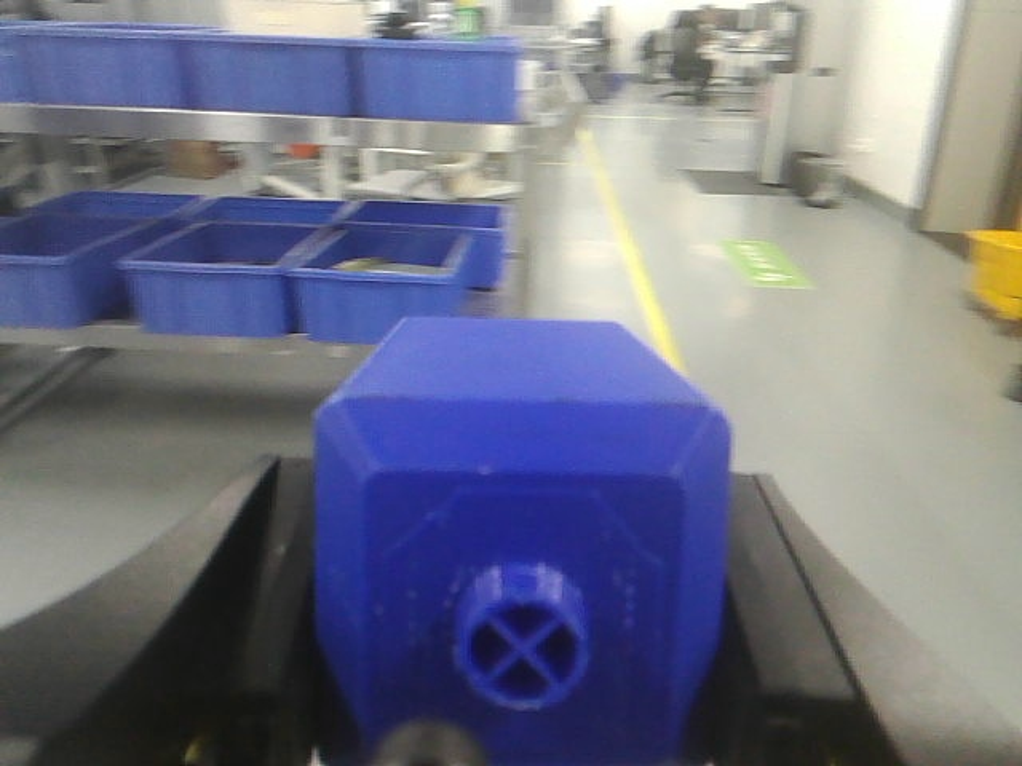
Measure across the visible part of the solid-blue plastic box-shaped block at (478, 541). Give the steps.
True size: about 4.2 cm
Opposite edges: (317, 536), (724, 550)
Apparent size = sqrt((724 - 317)^2 + (550 - 536)^2) = 407 px
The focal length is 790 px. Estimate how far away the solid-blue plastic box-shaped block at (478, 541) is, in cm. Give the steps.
Distance from the camera = focal length * true size / apparent size = 790 * 4.2 / 407 = 8.2 cm
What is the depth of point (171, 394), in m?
2.355
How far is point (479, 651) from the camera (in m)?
0.076
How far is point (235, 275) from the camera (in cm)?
165.2
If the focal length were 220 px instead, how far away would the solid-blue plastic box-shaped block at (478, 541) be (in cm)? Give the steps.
Distance from the camera = focal length * true size / apparent size = 220 * 4.2 / 407 = 2.3 cm
